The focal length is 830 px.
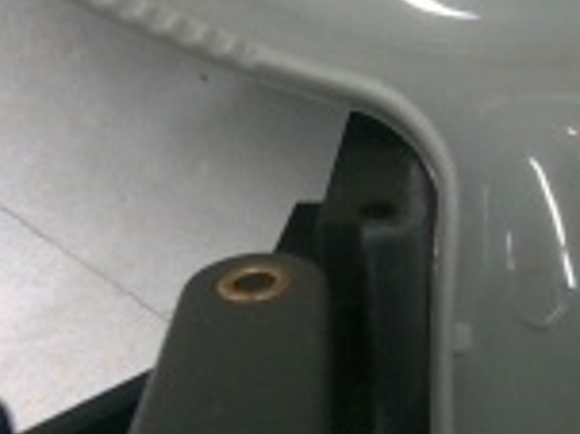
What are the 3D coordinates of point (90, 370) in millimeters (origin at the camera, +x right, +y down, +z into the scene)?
(-24, 19, 111)

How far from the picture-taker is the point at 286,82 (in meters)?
0.090

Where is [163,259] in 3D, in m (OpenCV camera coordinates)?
(-0.015, 0.006, 0.114)

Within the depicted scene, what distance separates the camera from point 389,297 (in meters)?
0.077

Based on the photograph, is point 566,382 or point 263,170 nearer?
point 566,382

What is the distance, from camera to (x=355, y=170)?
0.086 metres

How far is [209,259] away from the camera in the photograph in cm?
11.3

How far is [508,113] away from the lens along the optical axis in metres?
0.097

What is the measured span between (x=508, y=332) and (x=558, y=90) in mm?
34

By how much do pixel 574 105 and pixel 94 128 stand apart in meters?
0.062

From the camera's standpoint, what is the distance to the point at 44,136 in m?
0.118

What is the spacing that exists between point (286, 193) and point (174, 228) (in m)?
0.015

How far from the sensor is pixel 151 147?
0.117m

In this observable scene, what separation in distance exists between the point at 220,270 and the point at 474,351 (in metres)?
0.026

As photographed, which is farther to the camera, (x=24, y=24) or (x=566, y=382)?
(x=24, y=24)

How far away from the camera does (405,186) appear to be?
8.2 centimetres

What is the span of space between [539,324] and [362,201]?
0.073 ft

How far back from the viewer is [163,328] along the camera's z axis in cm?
11.2

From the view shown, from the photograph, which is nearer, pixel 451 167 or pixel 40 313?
pixel 451 167

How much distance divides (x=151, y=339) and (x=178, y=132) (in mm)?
27

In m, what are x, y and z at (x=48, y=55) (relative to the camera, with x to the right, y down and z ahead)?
(-0.030, -0.021, 0.120)
